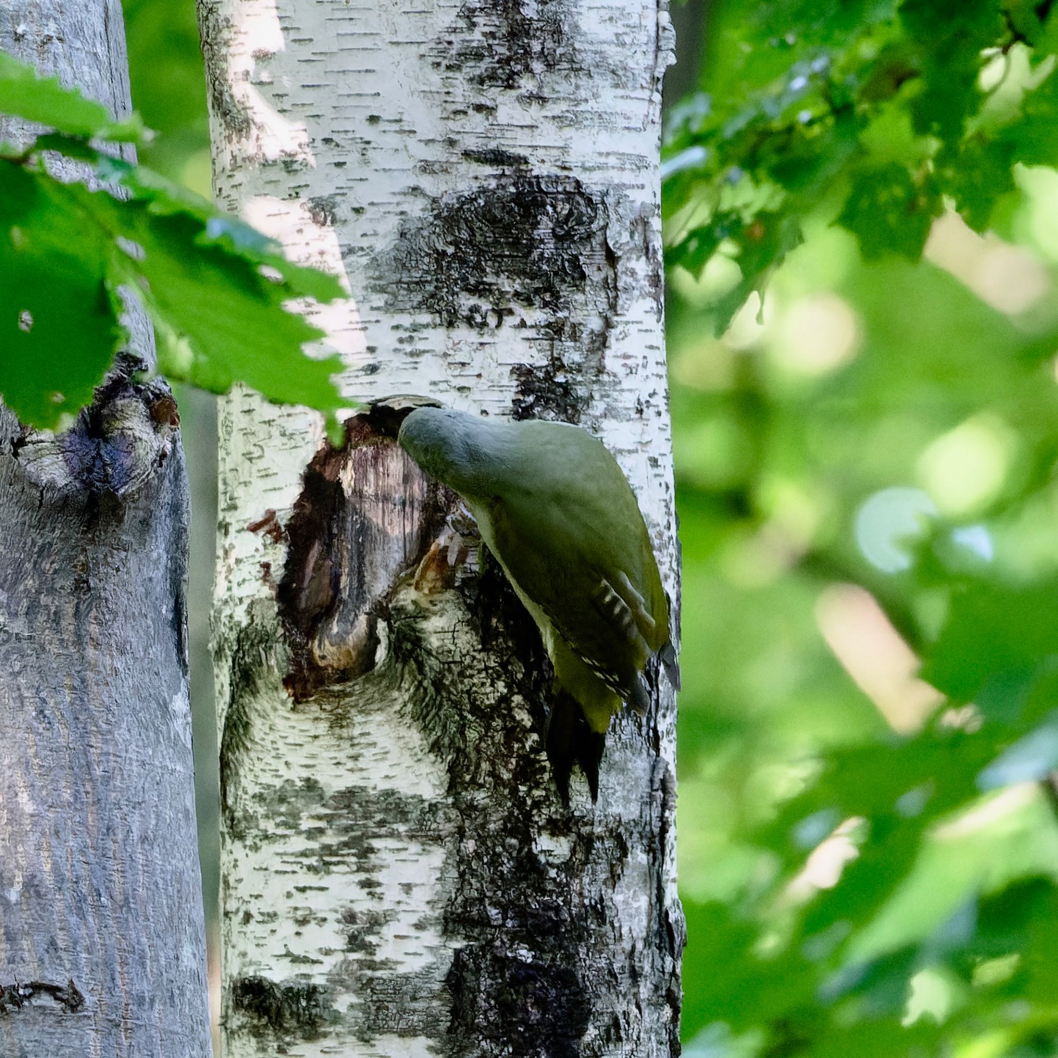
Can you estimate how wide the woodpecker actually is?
approx. 8.7 cm
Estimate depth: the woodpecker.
approx. 105.1 cm
